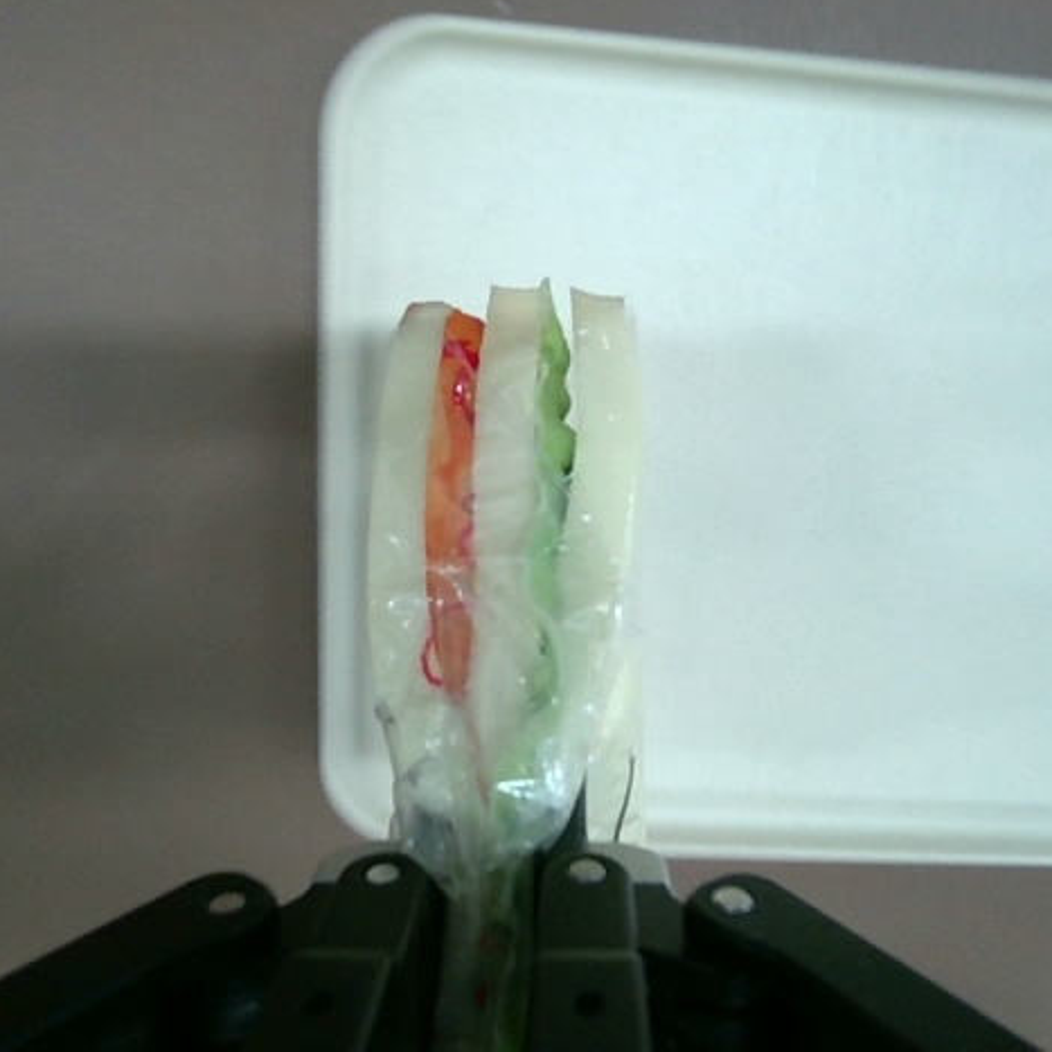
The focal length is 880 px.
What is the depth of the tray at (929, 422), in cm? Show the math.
True span ≈ 28.0 cm
Edge pixels: (795, 859), (816, 57)
Span in pixels = √((816 − 795)² + (859 − 57)²) = 802 px
Distance from the camera = focal length × true span / span in pixels = 880 × 28.0 / 802 = 30.7 cm
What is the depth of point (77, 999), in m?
0.092
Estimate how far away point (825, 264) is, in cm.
27.7
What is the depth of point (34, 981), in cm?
9.5
